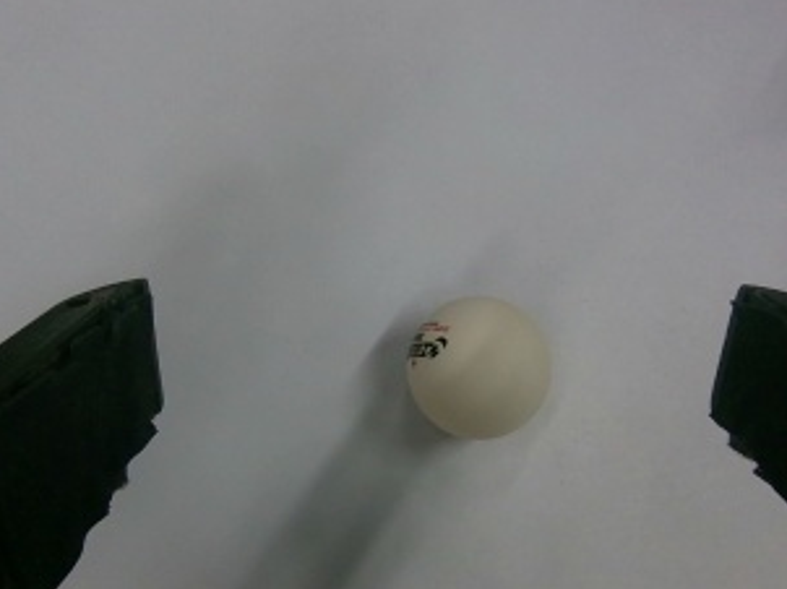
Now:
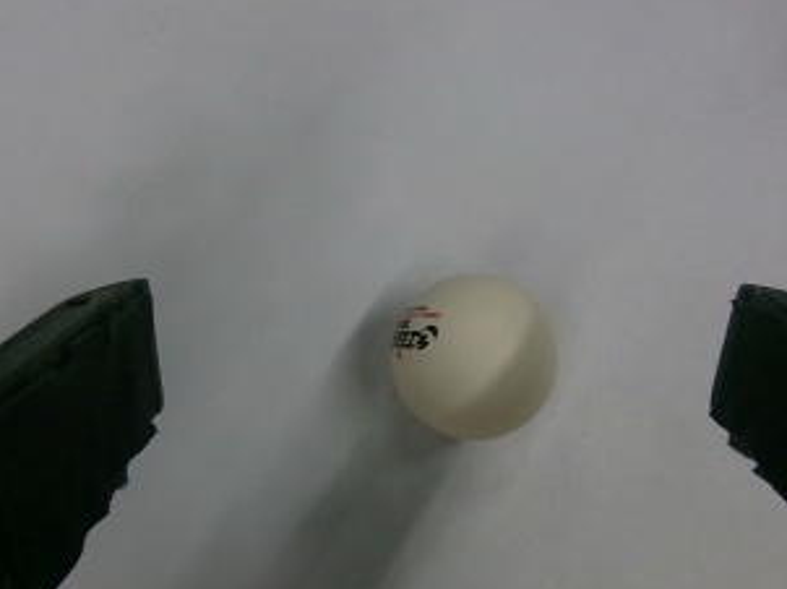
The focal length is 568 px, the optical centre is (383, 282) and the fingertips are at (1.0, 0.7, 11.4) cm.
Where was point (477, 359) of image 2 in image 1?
[481, 366]
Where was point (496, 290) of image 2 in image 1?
[498, 308]
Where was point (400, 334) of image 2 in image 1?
[414, 346]
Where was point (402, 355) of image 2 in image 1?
[416, 364]
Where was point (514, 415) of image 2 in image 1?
[516, 416]
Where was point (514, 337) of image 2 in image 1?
[514, 347]
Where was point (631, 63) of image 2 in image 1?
[620, 108]
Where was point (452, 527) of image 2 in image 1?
[457, 519]
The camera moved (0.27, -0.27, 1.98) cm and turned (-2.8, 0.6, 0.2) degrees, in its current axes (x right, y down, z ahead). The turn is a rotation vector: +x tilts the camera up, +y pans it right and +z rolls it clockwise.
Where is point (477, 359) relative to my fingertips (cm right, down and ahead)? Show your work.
Match in image 1: (481, 366)
Lens distortion: small
With the camera's turn undone = (481, 366) rotated by (2.8, -0.6, -0.2) degrees = (475, 337)
Disparity in y = 337 - 359 = -22 px
Pixels from centre = 337 - 282 = 55 px
Depth = (focal length * move down - pixels from centre * move ahead) / disparity = (568 * (-0.27) - 55 * 1.98) / (-22) = (-153.36 - 108.9) / (-22) = -262.26 / (-22) = 11.9 cm
Right of the camera = (x - centre x) * depth / focal length = (477 - 383) * 11.9 / 568 = 2.0 cm
Down from the camera = (y - centre y) * depth / focal length = (359 - 282) * 11.9 / 568 = 1.6 cm
Offset = (right, down, depth) - fingertips = (2.0, 1.6, 11.9) - (1.0, 0.7, 11.4) = (1.0, 0.9, 0.5) cm
Between the fingers? maybe
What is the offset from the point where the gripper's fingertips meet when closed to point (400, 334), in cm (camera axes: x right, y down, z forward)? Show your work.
Match in image 1: (414, 346)
Lens distortion: small
With the camera's turn undone = (414, 346) rotated by (2.8, -0.6, -0.2) degrees = (408, 318)
Disparity in y = 318 - 334 = -16 px
Pixels from centre = 318 - 282 = 36 px
Depth = (focal length * move down - pixels from centre * move ahead) / disparity = (568 * (-0.27) - 36 * 1.98) / (-16) = (-153.36 - 71.28) / (-16) = -224.64 / (-16) = 14.0 cm
Right of the camera = (x - centre x) * depth / focal length = (400 - 383) * 14.0 / 568 = 0.4 cm
Down from the camera = (y - centre y) * depth / focal length = (334 - 282) * 14.0 / 568 = 1.3 cm
Offset = (right, down, depth) - fingertips = (0.4, 1.3, 14.0) - (1.0, 0.7, 11.4) = (-0.6, 0.6, 2.6) cm
Between the fingers? no
